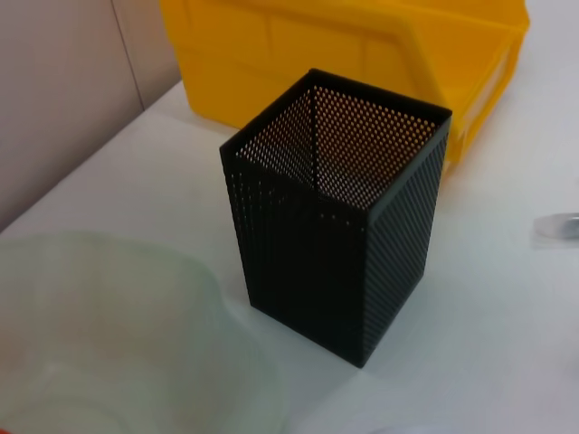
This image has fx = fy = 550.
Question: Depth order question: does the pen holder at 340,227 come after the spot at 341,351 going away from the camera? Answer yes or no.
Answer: No.

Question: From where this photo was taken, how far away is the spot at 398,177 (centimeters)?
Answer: Approx. 20.6 cm.

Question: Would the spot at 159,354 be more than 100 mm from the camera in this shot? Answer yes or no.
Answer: Yes.

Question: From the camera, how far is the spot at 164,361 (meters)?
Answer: Approx. 0.280 m.

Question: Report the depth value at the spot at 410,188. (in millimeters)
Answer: Approx. 222 mm.

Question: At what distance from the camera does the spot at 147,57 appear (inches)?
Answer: Approx. 17.6 in.

